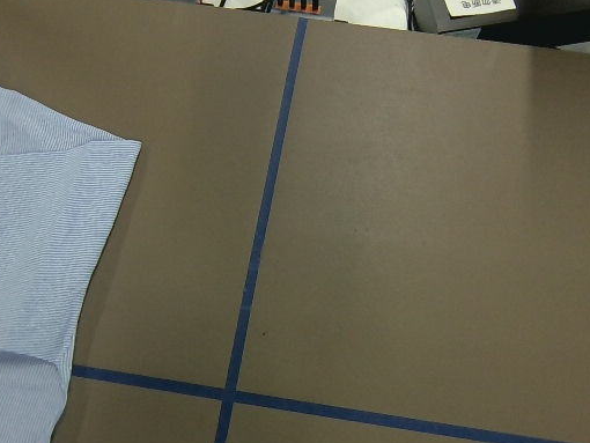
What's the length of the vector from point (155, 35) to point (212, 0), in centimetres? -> Best guess: 15.5 cm.
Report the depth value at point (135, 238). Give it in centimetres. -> It's 51.1 cm away.
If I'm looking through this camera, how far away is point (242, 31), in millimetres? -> Maybe 582 mm.
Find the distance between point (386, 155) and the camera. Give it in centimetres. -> About 53.5 cm from the camera.
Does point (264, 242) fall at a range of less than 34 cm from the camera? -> No
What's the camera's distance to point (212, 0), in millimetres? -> I'd estimate 703 mm.
